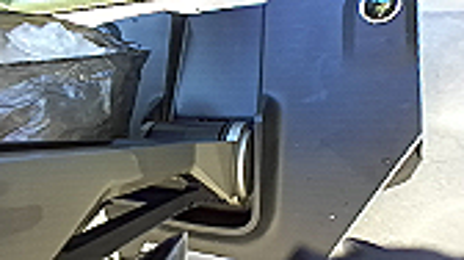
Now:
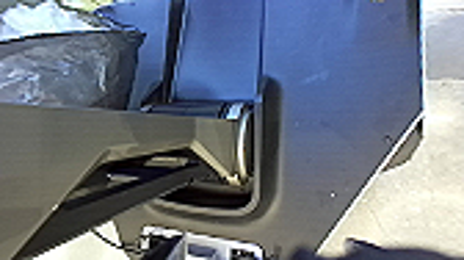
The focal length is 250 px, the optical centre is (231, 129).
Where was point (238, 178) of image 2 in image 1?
[238, 199]
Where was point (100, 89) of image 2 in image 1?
[104, 111]
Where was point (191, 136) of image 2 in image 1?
[192, 162]
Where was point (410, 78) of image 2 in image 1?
[409, 100]
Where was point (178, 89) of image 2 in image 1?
[178, 106]
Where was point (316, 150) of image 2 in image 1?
[315, 170]
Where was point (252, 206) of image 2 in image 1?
[252, 225]
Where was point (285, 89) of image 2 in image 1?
[285, 109]
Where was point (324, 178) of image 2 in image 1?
[324, 198]
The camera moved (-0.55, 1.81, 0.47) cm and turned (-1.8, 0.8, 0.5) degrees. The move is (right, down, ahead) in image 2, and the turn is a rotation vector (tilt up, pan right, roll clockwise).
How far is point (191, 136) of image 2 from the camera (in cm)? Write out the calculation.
Same point in image 1: (192, 162)
Lens distortion: small
Corrected for the turn = (192, 162) rotated by (1.8, -0.8, -0.5) degrees = (189, 154)
Shift in y = 154 - 136 = 18 px
Pixels from centre = 154 - 129 = 25 px
Depth = (focal length × move down - pixels from centre × move ahead) / shift = (250 × 1.81 - 25 × 0.47) / 18 = (452.5 - 11.75) / 18 = 440.75 / 18 = 24.5 cm
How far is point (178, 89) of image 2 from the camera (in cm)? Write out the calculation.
Same point in image 1: (178, 106)
Lens distortion: small
Corrected for the turn = (178, 106) rotated by (1.8, -0.8, -0.5) degrees = (174, 98)
Shift in y = 98 - 89 = 9 px, too small to triangulate
Estimated depth ≈ 49.2 cm
